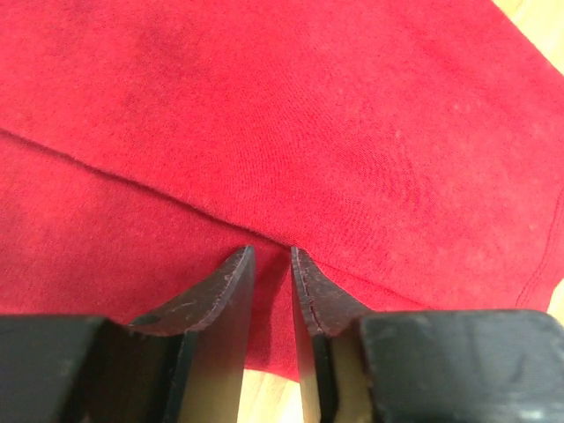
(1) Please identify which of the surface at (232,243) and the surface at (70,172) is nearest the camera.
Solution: the surface at (70,172)
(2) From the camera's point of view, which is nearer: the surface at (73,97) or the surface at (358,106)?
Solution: the surface at (73,97)
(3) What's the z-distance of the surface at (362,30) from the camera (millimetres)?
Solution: 145 mm
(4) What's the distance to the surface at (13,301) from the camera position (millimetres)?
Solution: 117 mm
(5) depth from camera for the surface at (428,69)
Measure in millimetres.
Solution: 161 mm
